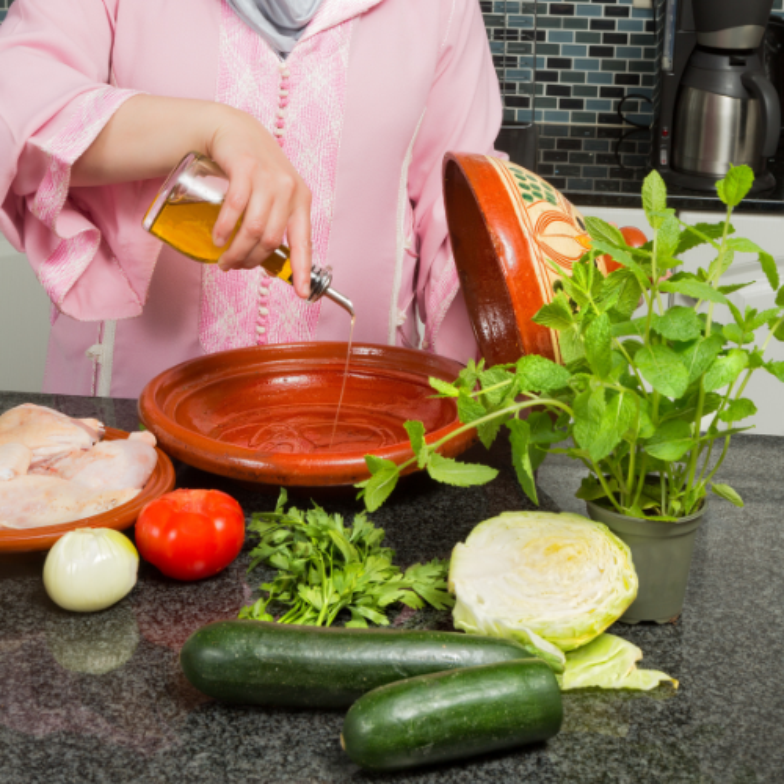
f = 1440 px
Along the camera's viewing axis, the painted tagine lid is 113.0 centimetres out.
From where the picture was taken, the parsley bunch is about 103.5 centimetres away.
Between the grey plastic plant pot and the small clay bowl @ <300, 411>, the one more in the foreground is the grey plastic plant pot.
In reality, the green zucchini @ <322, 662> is 5.0 centimetres wide.
